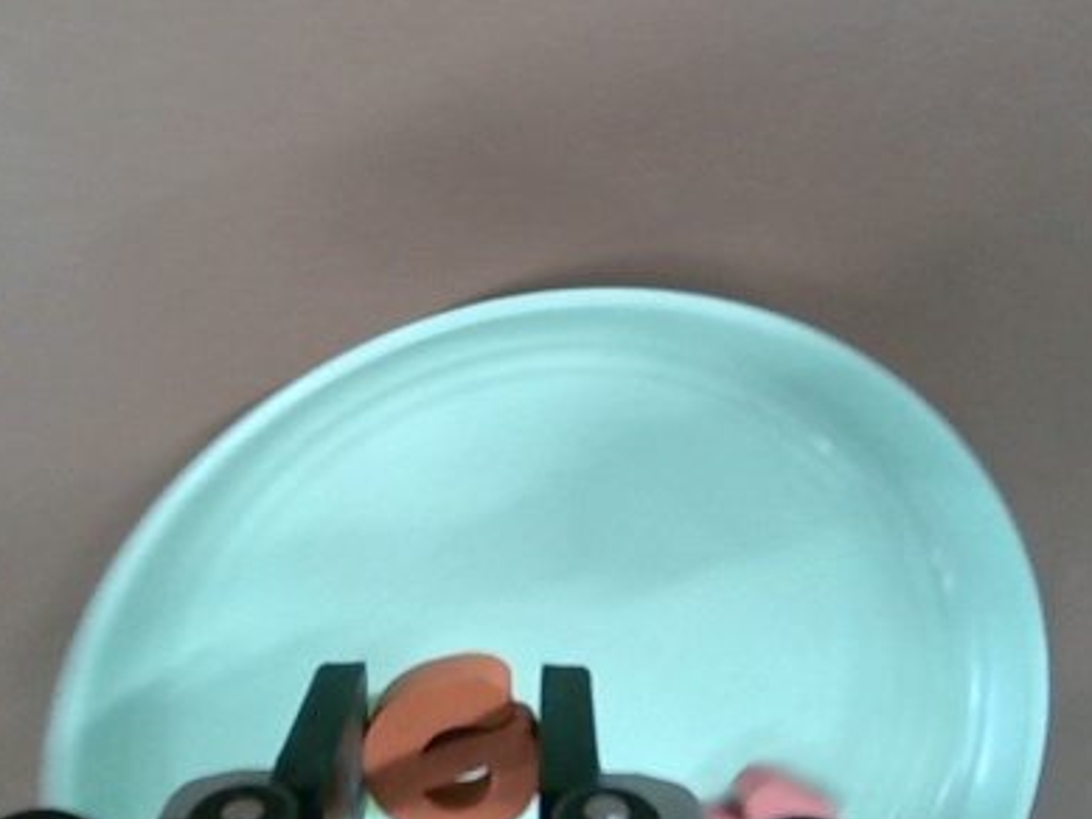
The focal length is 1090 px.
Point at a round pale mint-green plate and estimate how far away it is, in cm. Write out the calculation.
Pixel: (675, 495)
Edges: (127, 545), (1039, 620)
Size in the image = √((1039 - 127)² + (620 - 545)²) = 915 px
True size ≈ 17.8 cm
Distance from the camera = focal length × true size / size in the image = 1090 × 17.8 / 915 = 21.2 cm
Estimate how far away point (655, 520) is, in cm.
22.2
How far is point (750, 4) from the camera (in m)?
0.211
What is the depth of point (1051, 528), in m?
0.245
